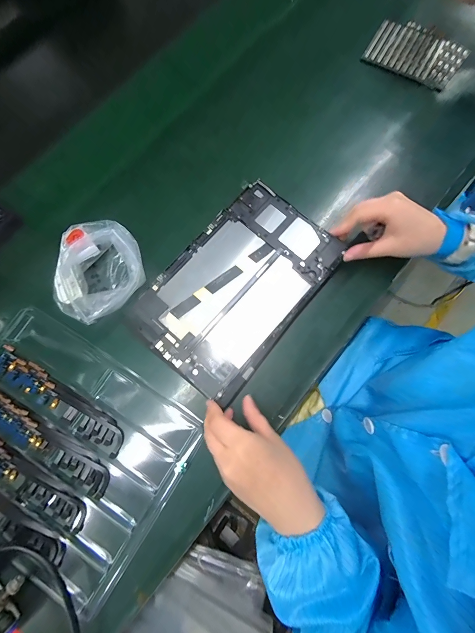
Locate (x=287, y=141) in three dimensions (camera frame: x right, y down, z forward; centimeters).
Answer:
(7.2, -25.6, 42.1)

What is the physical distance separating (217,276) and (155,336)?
100 mm

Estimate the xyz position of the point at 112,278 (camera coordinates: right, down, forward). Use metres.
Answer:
(-0.162, -0.049, 0.373)

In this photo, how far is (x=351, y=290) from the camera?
0.413 meters

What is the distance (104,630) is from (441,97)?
801 mm

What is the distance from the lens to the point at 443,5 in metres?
0.464

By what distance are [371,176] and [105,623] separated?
61.1 centimetres

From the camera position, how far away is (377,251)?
13.17 inches

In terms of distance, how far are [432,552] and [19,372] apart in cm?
44.4

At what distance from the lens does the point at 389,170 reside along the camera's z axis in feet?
1.318

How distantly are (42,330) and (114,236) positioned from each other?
148 mm

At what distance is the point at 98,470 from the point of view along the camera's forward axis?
12.54 inches

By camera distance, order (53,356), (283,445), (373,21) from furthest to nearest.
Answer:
1. (373,21)
2. (53,356)
3. (283,445)

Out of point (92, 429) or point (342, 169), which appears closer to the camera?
point (92, 429)

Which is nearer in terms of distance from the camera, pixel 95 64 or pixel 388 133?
pixel 388 133

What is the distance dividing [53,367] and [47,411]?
1.98 inches

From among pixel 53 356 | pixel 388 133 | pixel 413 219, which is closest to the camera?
pixel 413 219

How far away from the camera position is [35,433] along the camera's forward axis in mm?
330

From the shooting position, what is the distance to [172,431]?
32.9cm

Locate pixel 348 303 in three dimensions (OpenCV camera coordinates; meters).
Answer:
(0.159, -0.019, 0.414)

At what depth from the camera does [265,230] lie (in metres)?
0.357

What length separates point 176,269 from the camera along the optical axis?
0.348 m
